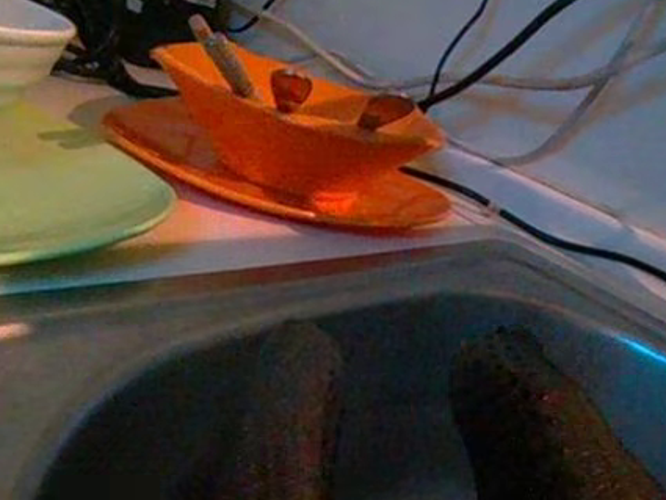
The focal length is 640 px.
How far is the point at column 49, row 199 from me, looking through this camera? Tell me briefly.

Estimated at 258 millimeters.

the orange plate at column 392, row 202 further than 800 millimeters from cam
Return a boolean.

false

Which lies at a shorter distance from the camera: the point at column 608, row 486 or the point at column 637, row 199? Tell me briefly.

That would be the point at column 608, row 486.

